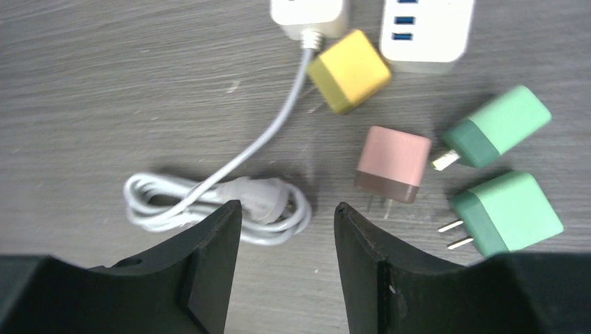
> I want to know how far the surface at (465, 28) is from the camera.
About 17.1 cm.
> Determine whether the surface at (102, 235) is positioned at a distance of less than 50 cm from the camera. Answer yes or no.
Yes.
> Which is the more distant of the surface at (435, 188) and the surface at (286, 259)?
The surface at (286, 259).
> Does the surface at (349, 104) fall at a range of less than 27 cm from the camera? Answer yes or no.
Yes.
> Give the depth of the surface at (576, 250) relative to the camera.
About 18.9 cm.
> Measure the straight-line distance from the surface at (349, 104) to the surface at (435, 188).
About 8.5 cm.
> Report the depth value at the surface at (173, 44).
About 27.0 cm.
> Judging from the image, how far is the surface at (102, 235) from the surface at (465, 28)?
About 36.4 cm.
